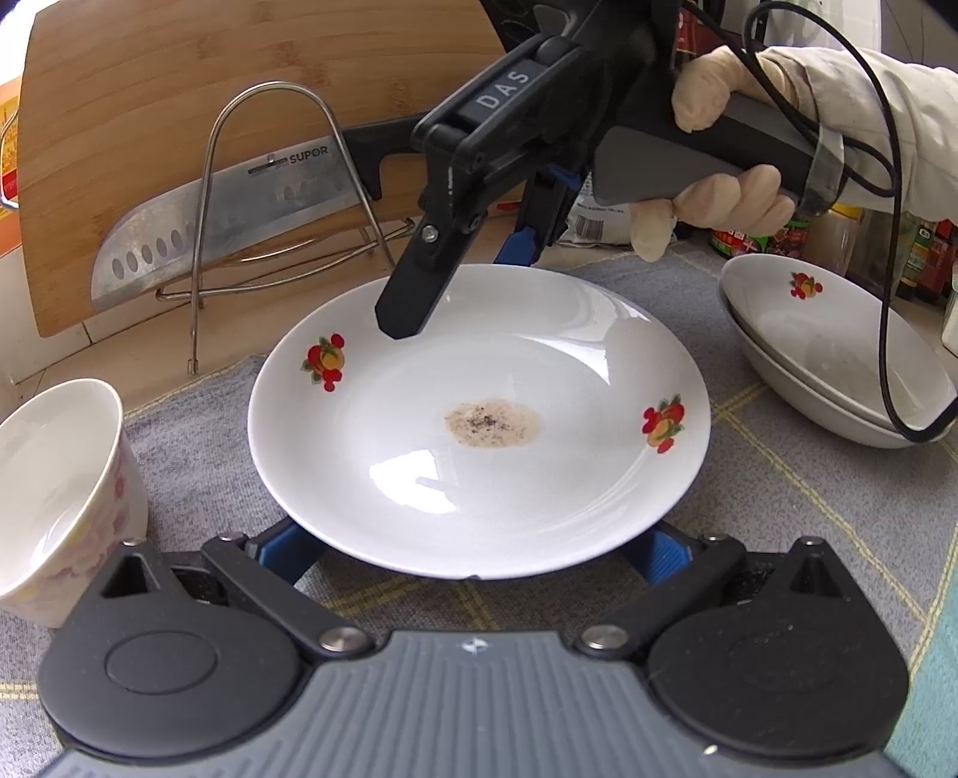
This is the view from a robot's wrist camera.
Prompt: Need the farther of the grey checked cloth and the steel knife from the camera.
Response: the steel knife

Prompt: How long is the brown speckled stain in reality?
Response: 3.9 centimeters

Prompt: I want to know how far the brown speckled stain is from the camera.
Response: 18.0 centimeters

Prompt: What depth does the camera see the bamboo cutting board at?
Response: 16.7 centimeters

